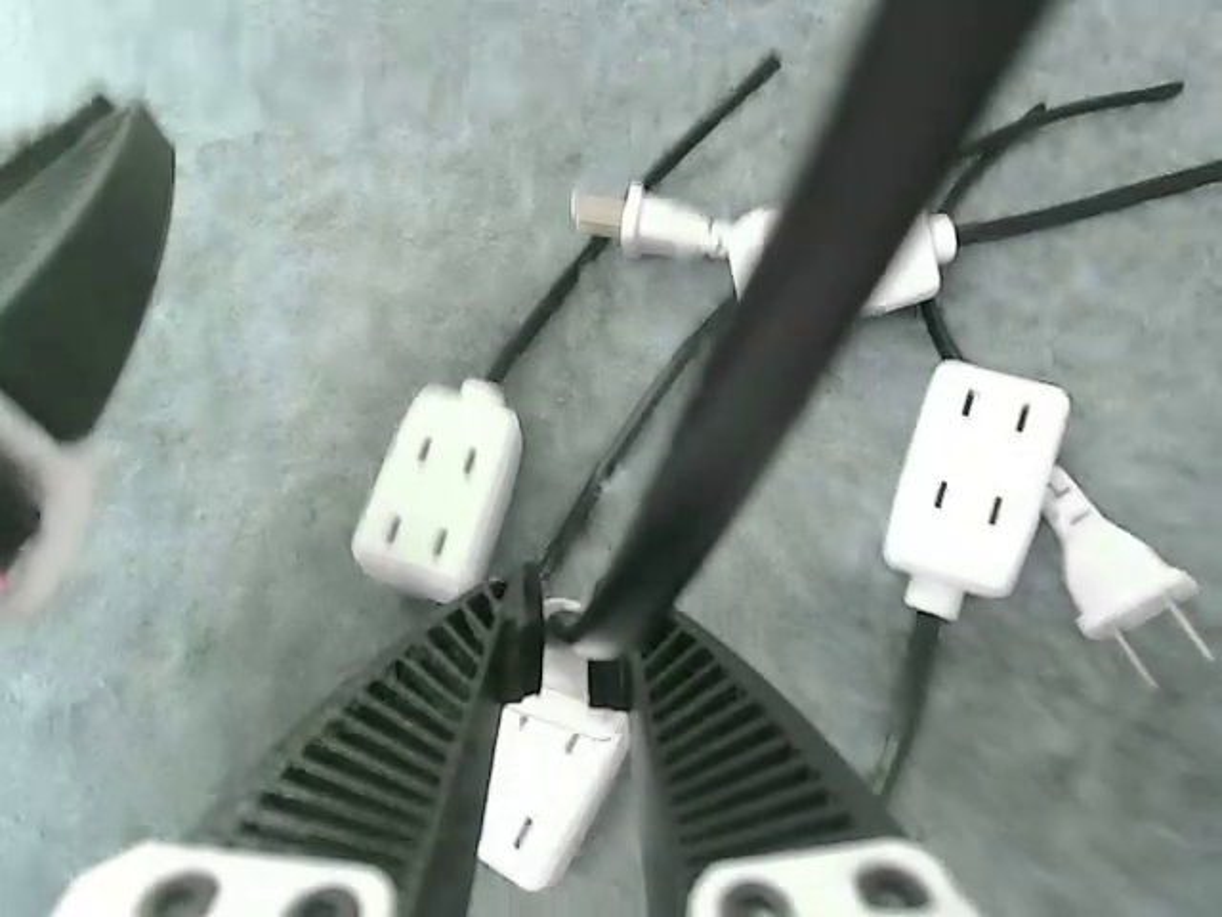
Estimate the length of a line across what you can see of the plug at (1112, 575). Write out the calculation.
Real size ≈ 2.4 cm
Edges: (1076, 620), (1140, 542)
Size in the image = √((1140 - 1076)² + (620 - 542)²) = 101 px
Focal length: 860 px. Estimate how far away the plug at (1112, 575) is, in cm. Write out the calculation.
Distance = focal length × real size / size in the image = 860 × 2.4 / 101 = 20.4 cm
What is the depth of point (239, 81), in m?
0.302
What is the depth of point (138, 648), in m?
0.236
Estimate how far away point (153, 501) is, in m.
0.251
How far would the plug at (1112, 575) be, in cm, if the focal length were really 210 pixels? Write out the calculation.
Distance = focal length × real size / size in the image = 210 × 2.4 / 101 = 5.0 cm
